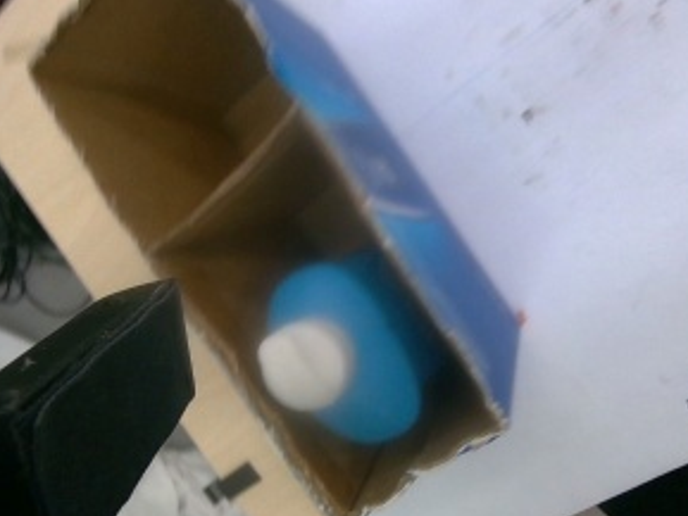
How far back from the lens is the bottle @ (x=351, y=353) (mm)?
194 mm

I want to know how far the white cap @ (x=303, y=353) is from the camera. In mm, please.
183 mm

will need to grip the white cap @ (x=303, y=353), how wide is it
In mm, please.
33 mm

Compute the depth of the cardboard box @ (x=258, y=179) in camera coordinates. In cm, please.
23 cm

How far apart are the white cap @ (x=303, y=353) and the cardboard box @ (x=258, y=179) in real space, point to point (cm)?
9 cm

